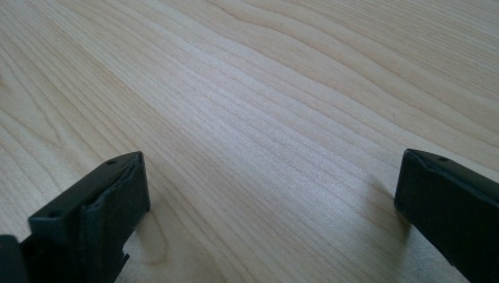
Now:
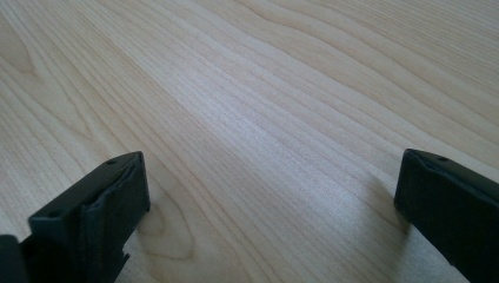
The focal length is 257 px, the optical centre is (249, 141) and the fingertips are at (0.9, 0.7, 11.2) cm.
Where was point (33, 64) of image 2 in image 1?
[1, 73]
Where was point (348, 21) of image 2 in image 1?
[320, 18]
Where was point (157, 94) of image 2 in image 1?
[128, 99]
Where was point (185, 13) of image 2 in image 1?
[156, 16]
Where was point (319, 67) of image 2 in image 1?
[291, 65]
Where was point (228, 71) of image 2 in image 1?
[201, 72]
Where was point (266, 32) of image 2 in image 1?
[238, 32]
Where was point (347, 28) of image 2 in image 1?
[319, 25]
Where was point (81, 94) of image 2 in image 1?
[51, 102]
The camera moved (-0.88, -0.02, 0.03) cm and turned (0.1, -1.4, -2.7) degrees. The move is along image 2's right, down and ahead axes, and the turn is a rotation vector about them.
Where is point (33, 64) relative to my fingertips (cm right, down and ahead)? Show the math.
In image 1: (1, 73)
Lens distortion: small
Without the rotation = (1, 73) rotated by (-0.1, 1.4, 2.7) degrees = (16, 64)
Shift in x = 16 - 33 = -17 px
Pixels from centre = 16 - 249 = -233 px
Depth = (focal length * move right - pixels from centre * move ahead) / shift = (257 * (-0.88) - (-233) * 0.03) / (-17) = (-226.16 - (-6.99)) / (-17) = -219.17 / (-17) = 12.9 cm
Right of the camera = (x - centre x) * depth / focal length = (33 - 249) * 12.9 / 257 = -10.8 cm
Down from the camera = (y - centre y) * depth / focal length = (64 - 141) * 12.9 / 257 = -3.9 cm
Offset = (right, down, depth) - fingertips = (-10.8, -3.9, 12.9) - (0.9, 0.7, 11.2) = (-11.7, -4.6, 1.7) cm
If I closed now, would that point be between the fingertips? no
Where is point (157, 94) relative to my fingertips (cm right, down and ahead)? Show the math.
In image 1: (128, 99)
Lens distortion: small
Without the rotation = (128, 99) rotated by (-0.1, 1.4, 2.7) degrees = (138, 94)
Shift in x = 138 - 157 = -19 px
Pixels from centre = 138 - 249 = -111 px
Depth = (focal length * move right - pixels from centre * move ahead) / shift = (257 * (-0.88) - (-111) * 0.03) / (-19) = (-226.16 - (-3.33)) / (-19) = -222.83 / (-19) = 11.7 cm
Right of the camera = (x - centre x) * depth / focal length = (157 - 249) * 11.7 / 257 = -4.2 cm
Down from the camera = (y - centre y) * depth / focal length = (94 - 141) * 11.7 / 257 = -2.1 cm
Offset = (right, down, depth) - fingertips = (-4.2, -2.1, 11.7) - (0.9, 0.7, 11.2) = (-5.1, -2.8, 0.5) cm
If I closed now, would that point be between the fingertips? no
